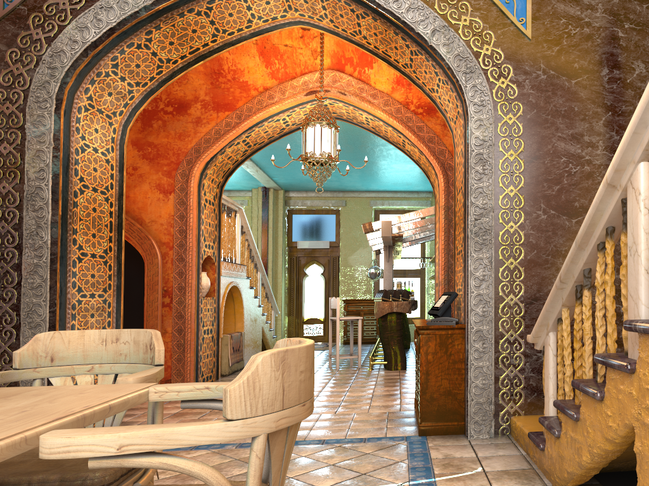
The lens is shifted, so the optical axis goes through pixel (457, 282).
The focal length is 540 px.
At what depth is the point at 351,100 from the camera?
812 cm

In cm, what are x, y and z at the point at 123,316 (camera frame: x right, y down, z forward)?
(-521, 55, 851)

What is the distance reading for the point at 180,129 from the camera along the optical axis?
25.9ft

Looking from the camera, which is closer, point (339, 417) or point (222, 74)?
point (339, 417)

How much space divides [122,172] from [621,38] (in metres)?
5.34

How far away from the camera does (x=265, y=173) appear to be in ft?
43.7

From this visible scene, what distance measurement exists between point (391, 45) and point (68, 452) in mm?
5255

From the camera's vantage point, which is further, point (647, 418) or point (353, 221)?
point (353, 221)

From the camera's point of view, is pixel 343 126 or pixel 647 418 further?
pixel 343 126

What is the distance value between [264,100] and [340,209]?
7.87 m

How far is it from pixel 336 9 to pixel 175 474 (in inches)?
178

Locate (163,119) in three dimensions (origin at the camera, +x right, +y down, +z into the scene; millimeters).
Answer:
(-4291, -2371, 7871)

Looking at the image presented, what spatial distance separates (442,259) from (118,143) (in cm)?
434

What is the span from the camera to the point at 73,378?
16.2 ft

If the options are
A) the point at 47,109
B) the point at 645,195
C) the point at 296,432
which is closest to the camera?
the point at 296,432

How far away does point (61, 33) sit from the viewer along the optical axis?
183 inches

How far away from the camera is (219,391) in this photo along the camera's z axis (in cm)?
191

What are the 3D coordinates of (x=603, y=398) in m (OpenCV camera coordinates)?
(0.78, 0.61, 2.80)

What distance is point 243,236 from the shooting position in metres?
10.7

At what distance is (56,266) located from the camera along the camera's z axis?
184 inches

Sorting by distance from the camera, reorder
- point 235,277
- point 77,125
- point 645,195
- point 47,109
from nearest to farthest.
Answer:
point 645,195
point 47,109
point 77,125
point 235,277

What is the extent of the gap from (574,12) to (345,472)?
463 centimetres

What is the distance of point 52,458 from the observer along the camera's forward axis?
3.92 feet
